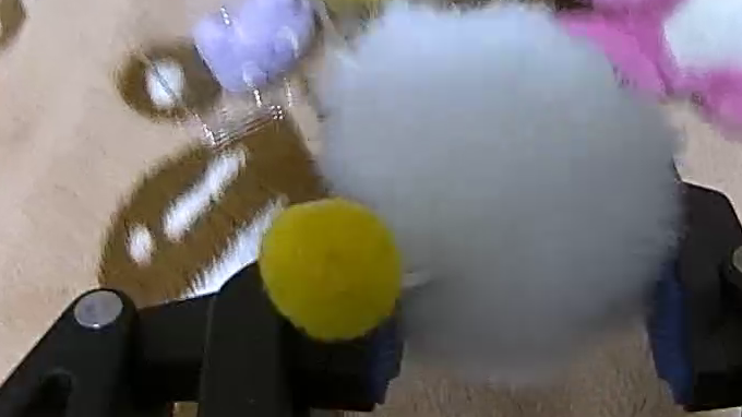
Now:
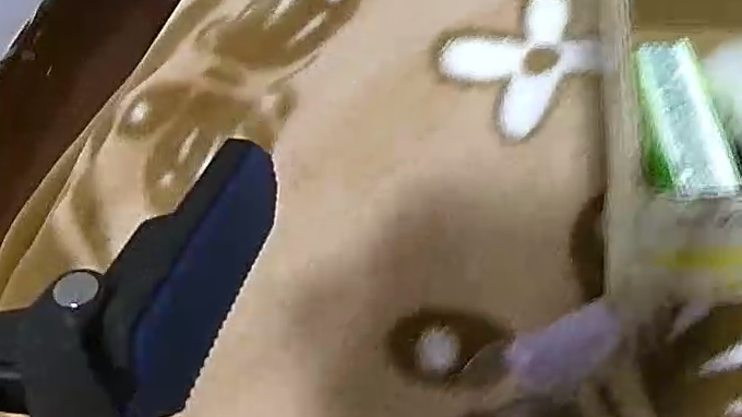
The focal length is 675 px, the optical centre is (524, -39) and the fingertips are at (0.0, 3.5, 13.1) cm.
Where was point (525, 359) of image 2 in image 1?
[212, 42]
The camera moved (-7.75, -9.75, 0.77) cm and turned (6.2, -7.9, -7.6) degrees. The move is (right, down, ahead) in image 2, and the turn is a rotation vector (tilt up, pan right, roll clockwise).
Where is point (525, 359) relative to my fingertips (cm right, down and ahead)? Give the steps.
In image 1: (212, 42)
Lens distortion: too large to triangulate
Estimated depth ≈ 19.9 cm
Right of the camera ≈ 0.0 cm
Down from the camera ≈ 13.4 cm
Offset = (right, down, depth) − fingertips = (0.0, 13.4, 19.9) − (0.0, 3.5, 13.1) = (0.0, 9.9, 6.8) cm
Would closing now pinch that exact spot? no
